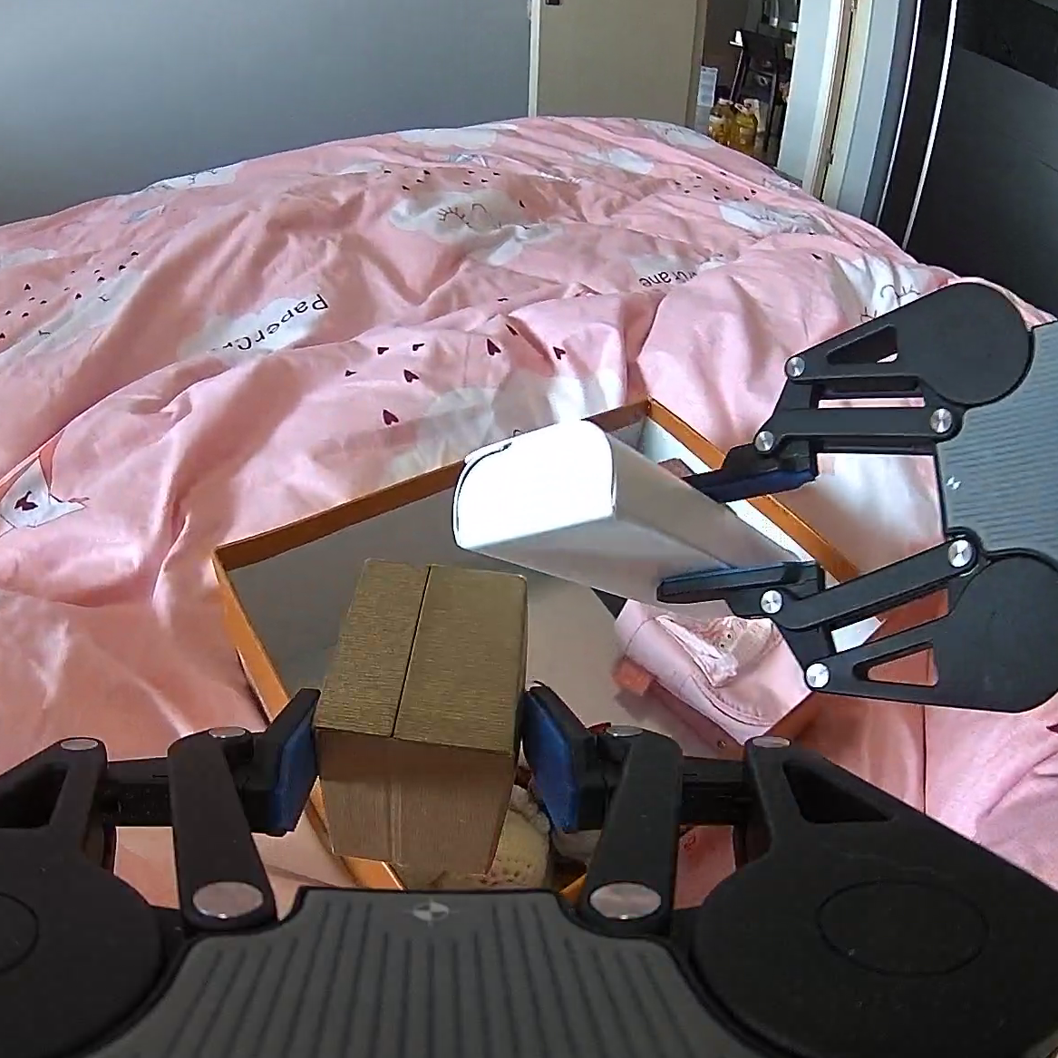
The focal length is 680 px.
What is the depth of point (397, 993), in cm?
4.9
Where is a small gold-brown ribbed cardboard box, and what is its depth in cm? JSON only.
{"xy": [422, 687], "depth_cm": 13.6}
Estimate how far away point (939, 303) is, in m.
0.154
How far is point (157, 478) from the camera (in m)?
0.454
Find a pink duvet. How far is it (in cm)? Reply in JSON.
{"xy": [100, 393], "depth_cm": 57.1}
